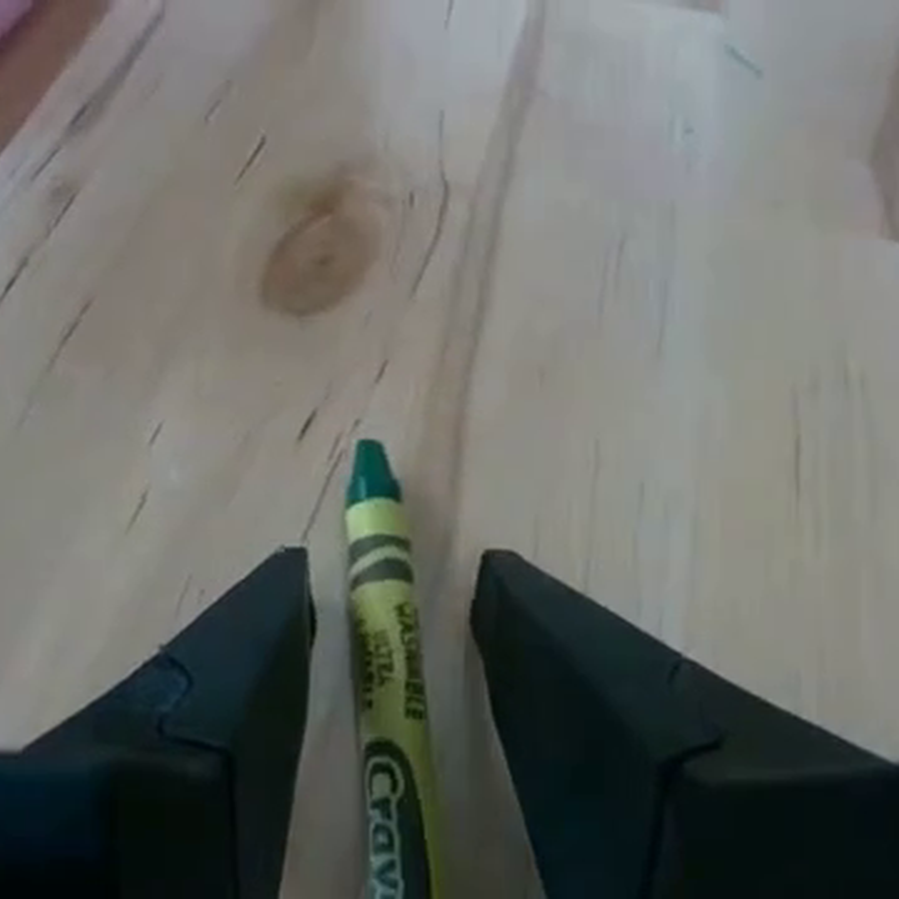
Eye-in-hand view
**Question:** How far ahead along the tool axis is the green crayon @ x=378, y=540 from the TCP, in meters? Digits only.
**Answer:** 0.005

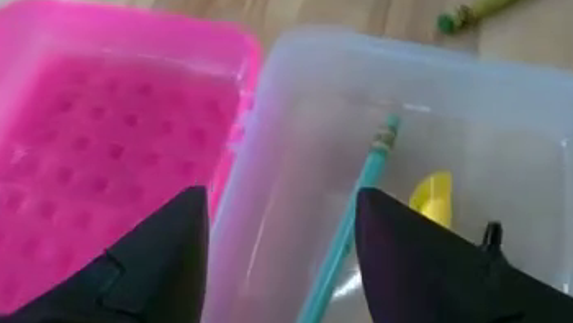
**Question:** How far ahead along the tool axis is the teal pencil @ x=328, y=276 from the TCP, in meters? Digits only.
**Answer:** 0.076

